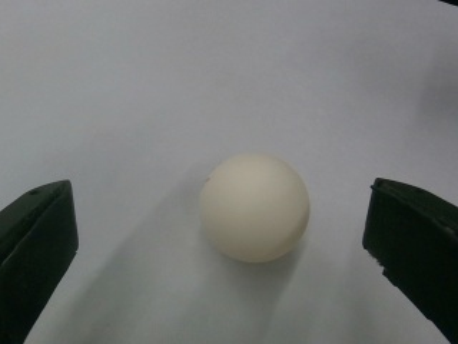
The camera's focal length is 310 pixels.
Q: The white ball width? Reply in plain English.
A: About 3.7cm, judging by the image.
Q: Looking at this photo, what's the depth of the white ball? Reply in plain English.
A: The camera is 10.0cm from the white ball.
